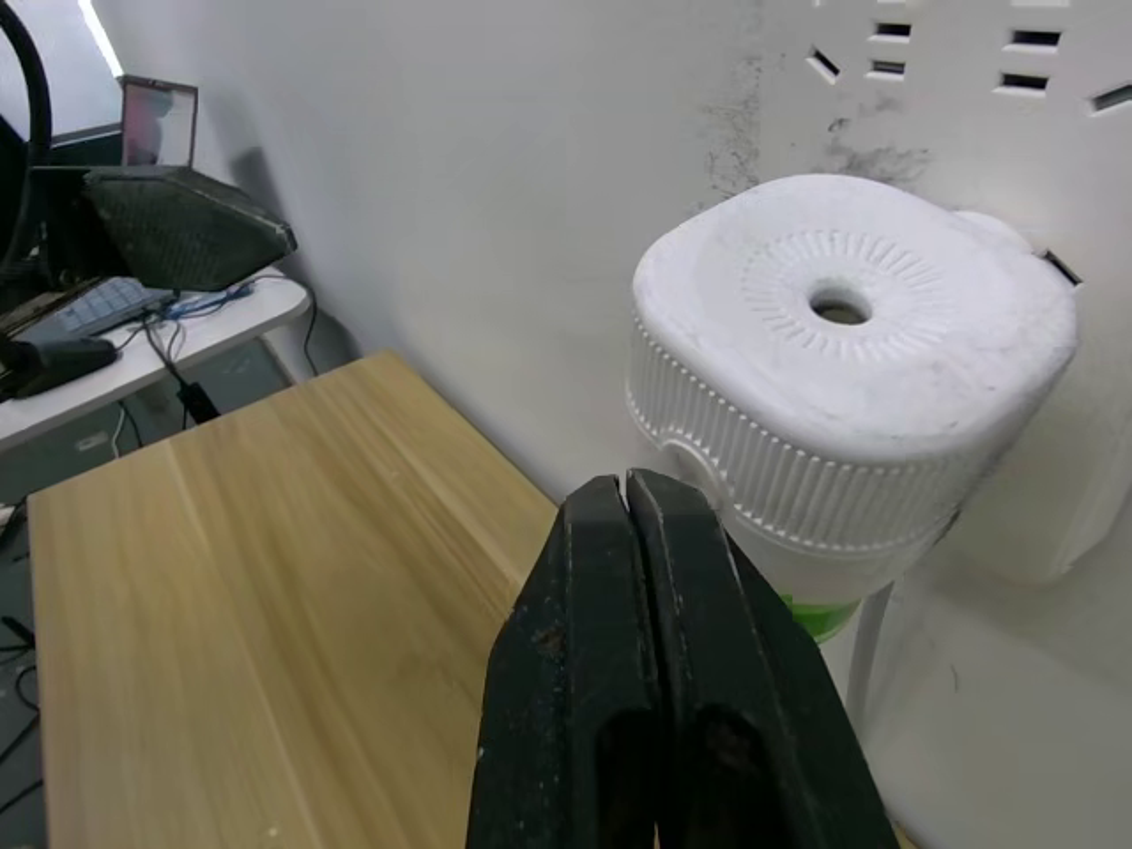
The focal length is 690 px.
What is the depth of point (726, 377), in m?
0.09
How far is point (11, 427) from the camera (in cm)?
73.7
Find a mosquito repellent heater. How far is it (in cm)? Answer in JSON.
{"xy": [849, 354], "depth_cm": 9.2}
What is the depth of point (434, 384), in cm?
59.2
